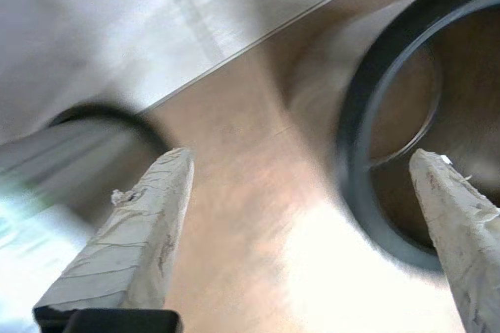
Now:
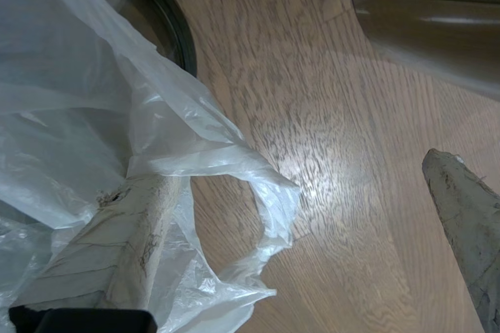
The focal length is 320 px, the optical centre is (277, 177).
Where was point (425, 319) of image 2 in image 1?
out of view
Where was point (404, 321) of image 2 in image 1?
out of view
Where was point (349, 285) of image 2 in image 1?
out of view
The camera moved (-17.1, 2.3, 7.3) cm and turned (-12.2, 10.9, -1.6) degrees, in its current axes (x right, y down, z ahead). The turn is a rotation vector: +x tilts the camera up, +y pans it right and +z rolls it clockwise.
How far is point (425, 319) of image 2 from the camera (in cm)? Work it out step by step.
In image 1: out of view, so can't triangulate
Depth ≈ 78.4 cm
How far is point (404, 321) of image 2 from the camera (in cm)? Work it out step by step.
In image 1: out of view, so can't triangulate
Depth ≈ 77.3 cm
